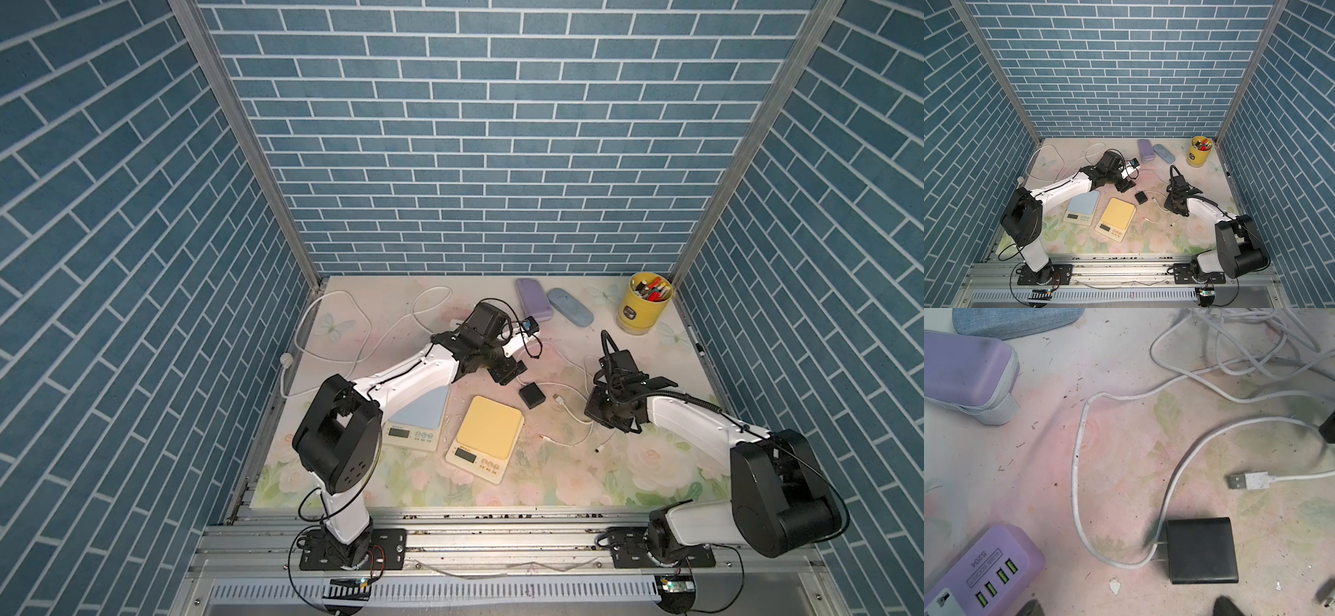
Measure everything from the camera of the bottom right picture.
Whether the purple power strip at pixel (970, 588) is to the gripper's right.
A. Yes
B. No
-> B
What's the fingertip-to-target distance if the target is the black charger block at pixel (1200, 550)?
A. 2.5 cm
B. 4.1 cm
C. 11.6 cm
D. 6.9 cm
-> C
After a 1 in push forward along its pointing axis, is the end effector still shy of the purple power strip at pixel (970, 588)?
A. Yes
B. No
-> A
